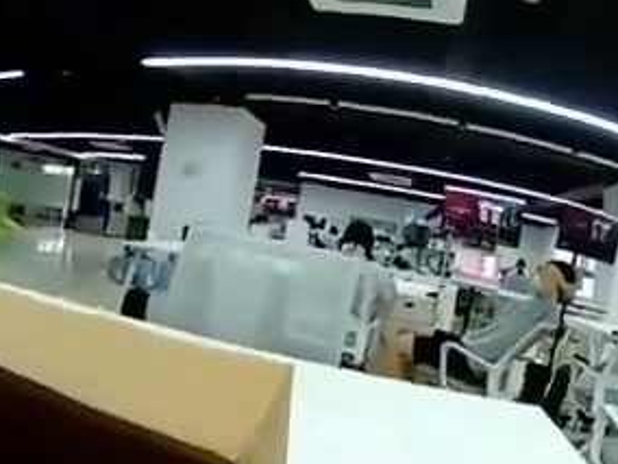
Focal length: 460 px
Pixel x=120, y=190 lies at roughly 4.69 meters from the camera.
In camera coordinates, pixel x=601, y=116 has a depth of 3.49 meters.
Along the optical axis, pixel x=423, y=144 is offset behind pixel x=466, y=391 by 2.62 meters.
